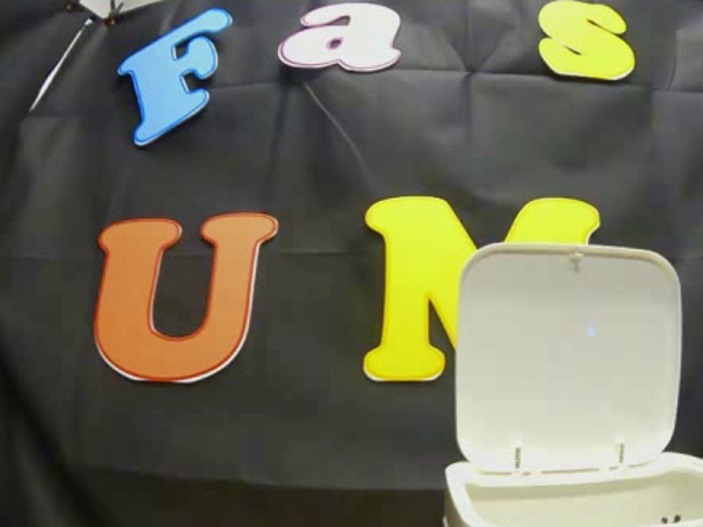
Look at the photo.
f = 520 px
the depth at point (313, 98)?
83.0 centimeters
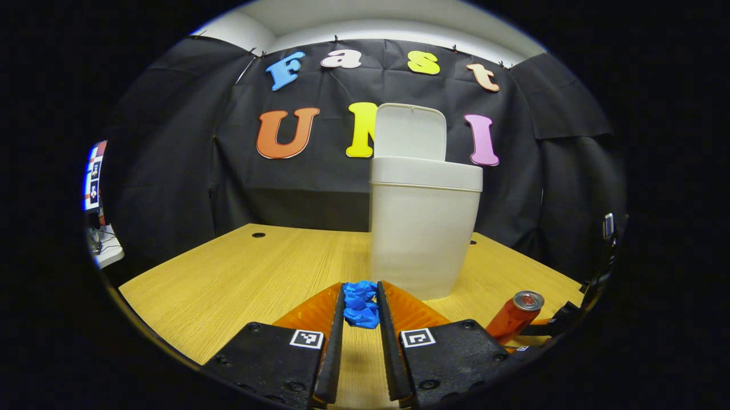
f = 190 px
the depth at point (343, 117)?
68.8 centimeters
